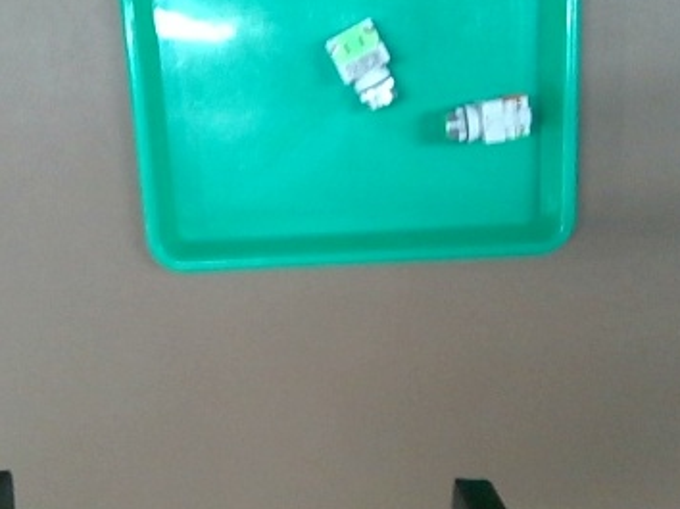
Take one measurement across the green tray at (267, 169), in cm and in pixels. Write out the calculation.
True span ≈ 33.4 cm
Opposite edges: (136, 115), (576, 79)
Span in the image = √((576 − 136)² + (115 − 79)²) = 441 px
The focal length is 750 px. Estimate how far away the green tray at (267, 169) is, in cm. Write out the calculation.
Depth = focal length × true span ÷ span in the image = 750 × 33.4 ÷ 441 = 56.8 cm
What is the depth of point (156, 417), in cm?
66.0
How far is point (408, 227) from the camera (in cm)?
60.9
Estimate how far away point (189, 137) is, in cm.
60.0
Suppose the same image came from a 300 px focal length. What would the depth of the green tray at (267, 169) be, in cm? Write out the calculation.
Depth = focal length × true span ÷ span in the image = 300 × 33.4 ÷ 441 = 22.7 cm
